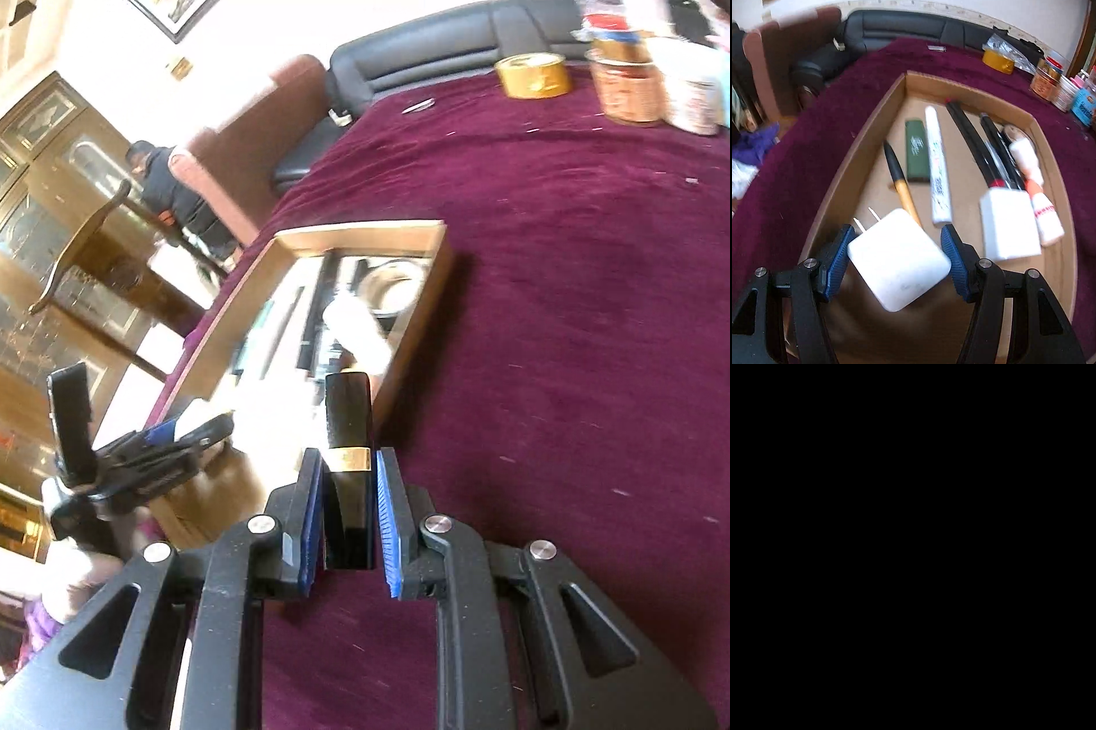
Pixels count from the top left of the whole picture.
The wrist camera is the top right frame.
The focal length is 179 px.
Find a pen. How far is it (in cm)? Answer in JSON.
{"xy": [898, 178], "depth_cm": 14.4}
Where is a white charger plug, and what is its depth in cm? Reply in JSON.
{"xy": [898, 259], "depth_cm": 8.3}
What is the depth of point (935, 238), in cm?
12.6
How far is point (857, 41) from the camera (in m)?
1.051
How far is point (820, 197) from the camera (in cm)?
13.5
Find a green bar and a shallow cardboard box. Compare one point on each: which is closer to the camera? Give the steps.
Green bar: pixel (916, 150), depth ≈ 15.8 cm
Shallow cardboard box: pixel (849, 158), depth ≈ 11.9 cm
Comparison: 11.9 < 15.8
Closer: shallow cardboard box
